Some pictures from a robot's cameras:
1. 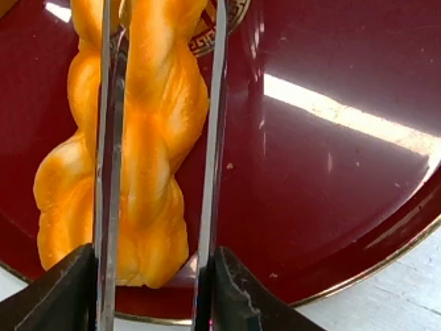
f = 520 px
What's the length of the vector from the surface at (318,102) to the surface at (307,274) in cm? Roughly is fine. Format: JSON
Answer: {"value_cm": 8}
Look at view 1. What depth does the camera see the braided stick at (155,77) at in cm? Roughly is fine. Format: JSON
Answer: {"value_cm": 21}
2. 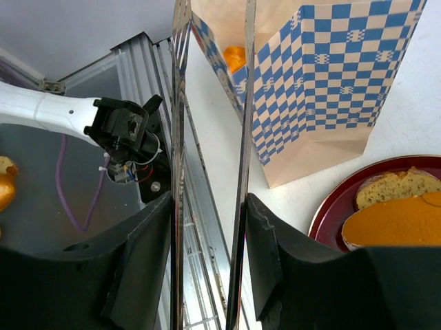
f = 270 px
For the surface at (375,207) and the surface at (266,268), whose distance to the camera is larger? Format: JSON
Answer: {"value": "surface at (375,207)"}
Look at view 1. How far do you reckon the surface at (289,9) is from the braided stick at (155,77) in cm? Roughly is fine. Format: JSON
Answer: {"value_cm": 7}
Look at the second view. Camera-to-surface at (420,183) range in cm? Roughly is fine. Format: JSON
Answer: {"value_cm": 35}
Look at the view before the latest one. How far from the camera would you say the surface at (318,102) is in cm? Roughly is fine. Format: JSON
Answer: {"value_cm": 23}
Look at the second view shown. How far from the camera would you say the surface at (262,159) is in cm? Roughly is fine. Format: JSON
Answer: {"value_cm": 32}
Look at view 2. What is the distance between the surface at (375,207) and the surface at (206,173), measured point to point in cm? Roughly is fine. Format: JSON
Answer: {"value_cm": 27}
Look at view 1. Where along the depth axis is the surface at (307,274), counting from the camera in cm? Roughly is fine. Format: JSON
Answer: {"value_cm": 23}
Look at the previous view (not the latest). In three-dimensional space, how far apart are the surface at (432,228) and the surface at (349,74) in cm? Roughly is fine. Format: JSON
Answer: {"value_cm": 7}
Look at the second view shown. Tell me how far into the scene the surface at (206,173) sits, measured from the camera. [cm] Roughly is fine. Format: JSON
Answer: {"value_cm": 48}
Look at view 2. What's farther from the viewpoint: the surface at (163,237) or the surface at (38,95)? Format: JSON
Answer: {"value": "surface at (38,95)"}
